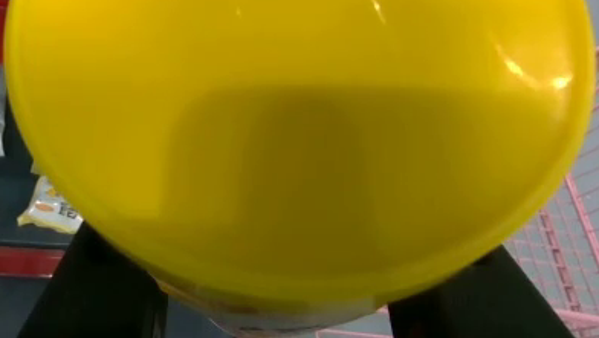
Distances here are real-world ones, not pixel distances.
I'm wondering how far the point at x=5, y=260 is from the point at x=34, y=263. 0.035 metres
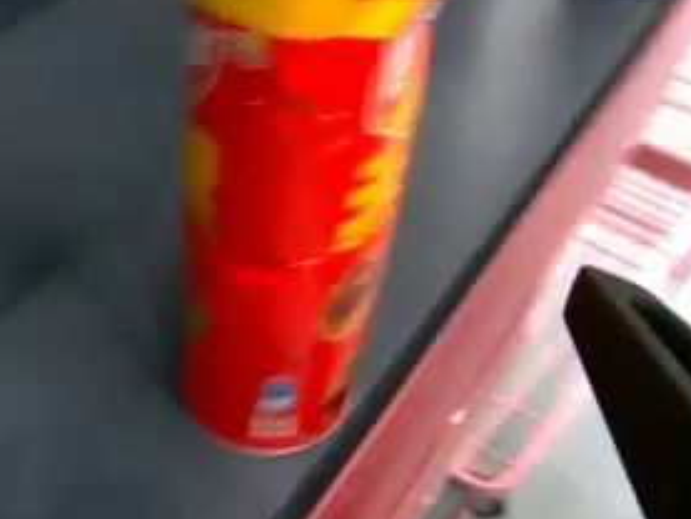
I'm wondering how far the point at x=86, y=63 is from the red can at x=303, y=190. 0.290 metres
